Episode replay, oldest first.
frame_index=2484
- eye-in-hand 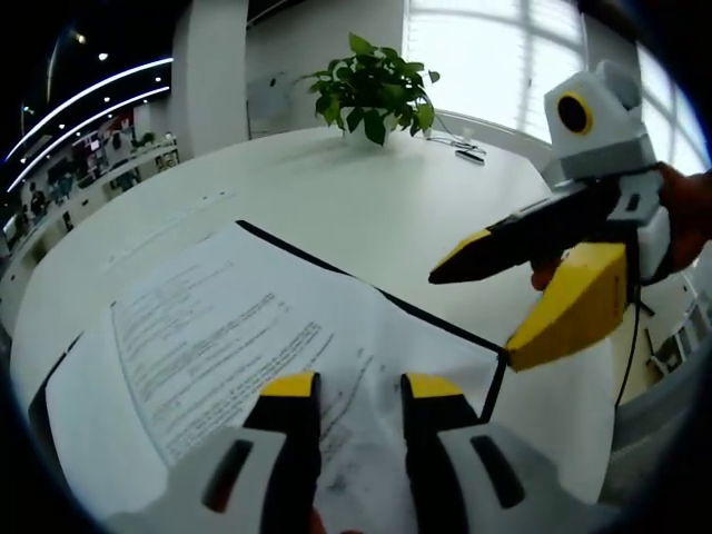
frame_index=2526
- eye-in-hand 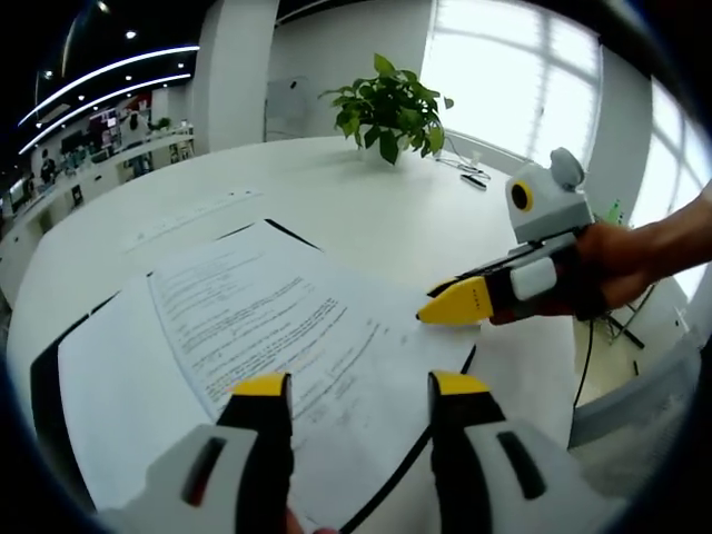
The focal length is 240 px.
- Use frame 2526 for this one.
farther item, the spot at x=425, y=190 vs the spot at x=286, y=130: the spot at x=286, y=130
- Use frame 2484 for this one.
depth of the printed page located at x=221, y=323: 14 cm
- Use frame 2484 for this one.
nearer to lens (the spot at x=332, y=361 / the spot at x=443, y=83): the spot at x=332, y=361
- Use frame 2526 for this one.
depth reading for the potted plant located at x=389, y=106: 57 cm
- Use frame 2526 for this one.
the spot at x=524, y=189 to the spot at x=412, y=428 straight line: 20 cm
